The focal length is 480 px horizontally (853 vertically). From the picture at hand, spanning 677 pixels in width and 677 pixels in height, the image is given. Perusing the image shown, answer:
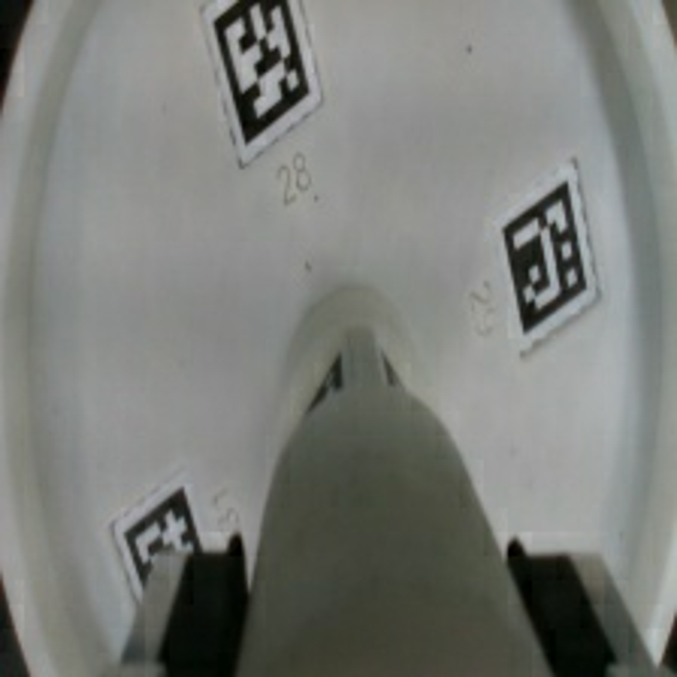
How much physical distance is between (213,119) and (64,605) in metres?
0.092

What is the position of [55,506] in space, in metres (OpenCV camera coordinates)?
(-0.084, 0.028, 0.140)

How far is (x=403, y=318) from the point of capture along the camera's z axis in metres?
0.141

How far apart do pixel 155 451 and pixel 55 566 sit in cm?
3.4

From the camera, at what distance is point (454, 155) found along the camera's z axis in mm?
137

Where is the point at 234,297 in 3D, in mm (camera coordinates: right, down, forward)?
(-32, -6, 139)

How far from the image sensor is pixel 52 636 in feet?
0.457

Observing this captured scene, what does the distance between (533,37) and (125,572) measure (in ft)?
0.489

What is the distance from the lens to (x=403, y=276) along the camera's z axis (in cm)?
14.0

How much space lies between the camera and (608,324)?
0.144 meters

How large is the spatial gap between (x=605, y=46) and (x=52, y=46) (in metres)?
0.146

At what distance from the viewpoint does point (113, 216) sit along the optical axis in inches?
5.25

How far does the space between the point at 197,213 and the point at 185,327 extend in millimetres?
19

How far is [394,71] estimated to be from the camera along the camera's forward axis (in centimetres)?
13.3

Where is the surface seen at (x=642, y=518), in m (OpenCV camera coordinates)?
(0.093, 0.033, 0.150)

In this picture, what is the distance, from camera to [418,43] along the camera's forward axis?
133mm

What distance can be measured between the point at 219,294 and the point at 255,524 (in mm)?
41

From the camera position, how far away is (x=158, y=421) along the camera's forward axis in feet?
0.465
